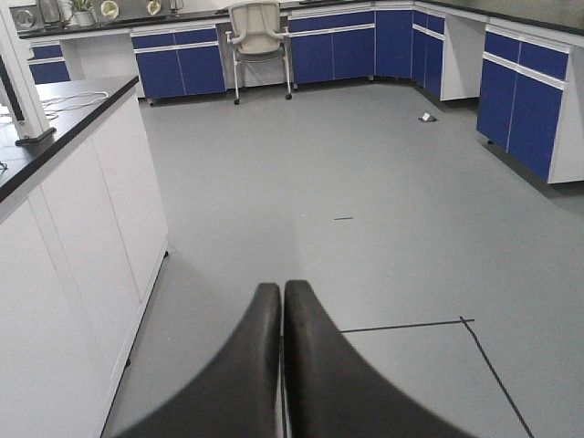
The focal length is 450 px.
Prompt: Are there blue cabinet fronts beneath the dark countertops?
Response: Yes, the cabinets under the dark countertops have blue fronts.

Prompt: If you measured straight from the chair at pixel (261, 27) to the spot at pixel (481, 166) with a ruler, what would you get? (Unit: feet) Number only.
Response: 7.8

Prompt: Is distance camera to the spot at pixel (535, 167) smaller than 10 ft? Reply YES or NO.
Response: YES

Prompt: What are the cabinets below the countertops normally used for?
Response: They are normally used for storing things.

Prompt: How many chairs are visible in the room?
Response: One

